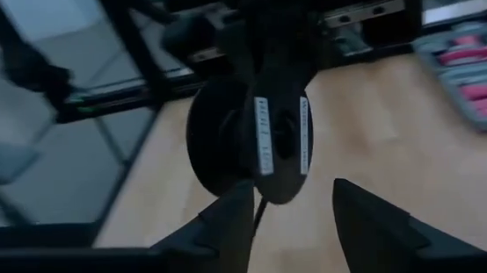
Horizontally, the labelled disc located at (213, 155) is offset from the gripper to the left.
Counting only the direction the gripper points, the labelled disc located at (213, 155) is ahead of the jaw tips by 0.024 metres.
